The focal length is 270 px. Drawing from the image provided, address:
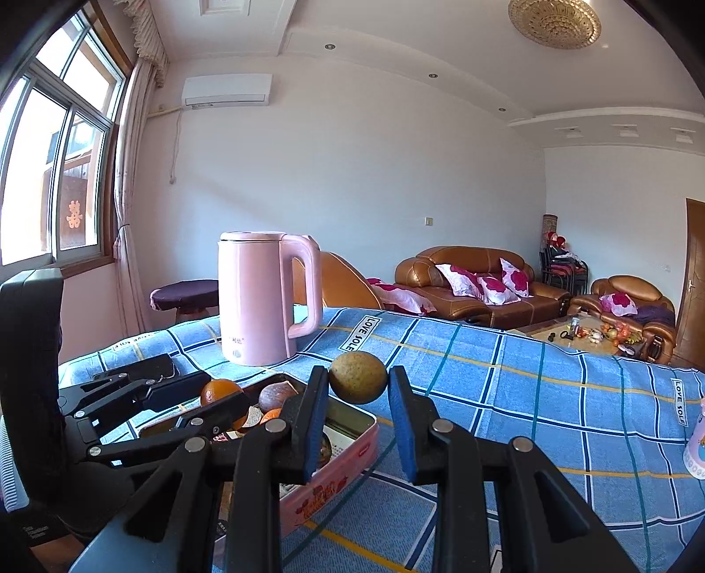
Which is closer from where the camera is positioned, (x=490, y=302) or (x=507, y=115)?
(x=490, y=302)

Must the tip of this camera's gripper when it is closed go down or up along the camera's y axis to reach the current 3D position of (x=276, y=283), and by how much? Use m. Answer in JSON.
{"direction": "up", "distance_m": 0.068}

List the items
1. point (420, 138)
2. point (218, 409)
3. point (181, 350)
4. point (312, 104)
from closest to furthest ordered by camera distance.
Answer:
1. point (218, 409)
2. point (181, 350)
3. point (312, 104)
4. point (420, 138)

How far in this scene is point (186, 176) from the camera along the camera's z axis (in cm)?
176.0

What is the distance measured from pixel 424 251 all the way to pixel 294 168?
1529 mm

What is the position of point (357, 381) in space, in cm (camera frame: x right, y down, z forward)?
(0.0, 3.4, 11.3)

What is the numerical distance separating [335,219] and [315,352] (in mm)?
2083

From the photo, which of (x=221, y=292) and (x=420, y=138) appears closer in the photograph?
(x=221, y=292)

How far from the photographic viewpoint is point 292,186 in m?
2.142

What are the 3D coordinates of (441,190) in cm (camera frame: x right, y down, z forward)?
(93.5, -124.2, 268.3)

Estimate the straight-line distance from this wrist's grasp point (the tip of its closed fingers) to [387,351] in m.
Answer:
0.310

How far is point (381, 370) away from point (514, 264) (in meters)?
3.407

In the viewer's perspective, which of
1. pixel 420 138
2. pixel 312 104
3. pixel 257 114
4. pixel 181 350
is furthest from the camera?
pixel 420 138

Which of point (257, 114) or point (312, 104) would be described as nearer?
point (257, 114)

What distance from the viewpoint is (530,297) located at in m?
2.526

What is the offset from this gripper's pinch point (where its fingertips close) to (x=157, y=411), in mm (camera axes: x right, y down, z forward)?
(-131, 34, 3)

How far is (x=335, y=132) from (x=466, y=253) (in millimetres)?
1813

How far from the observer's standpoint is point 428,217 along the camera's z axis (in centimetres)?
269.8

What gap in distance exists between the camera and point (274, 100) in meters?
1.849

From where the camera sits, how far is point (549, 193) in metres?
3.334

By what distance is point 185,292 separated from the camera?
63.76 inches

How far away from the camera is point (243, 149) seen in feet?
6.212

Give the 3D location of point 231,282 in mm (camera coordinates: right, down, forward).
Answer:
(-196, -33, 395)

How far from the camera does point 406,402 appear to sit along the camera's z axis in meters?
0.091

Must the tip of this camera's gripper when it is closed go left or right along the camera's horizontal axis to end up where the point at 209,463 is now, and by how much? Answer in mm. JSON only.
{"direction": "left", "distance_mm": 44}

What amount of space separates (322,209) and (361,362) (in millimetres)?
2359

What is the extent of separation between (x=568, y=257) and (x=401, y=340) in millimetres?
3738
